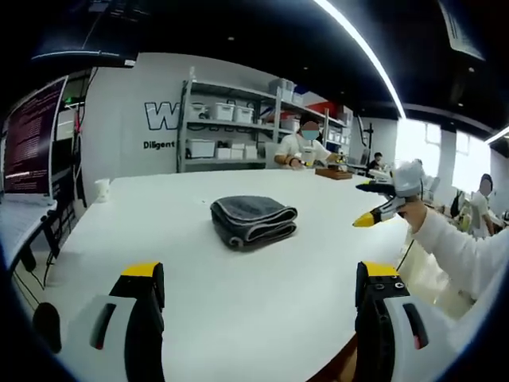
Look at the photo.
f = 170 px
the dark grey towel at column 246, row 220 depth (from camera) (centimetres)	37
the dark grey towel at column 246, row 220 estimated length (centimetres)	21
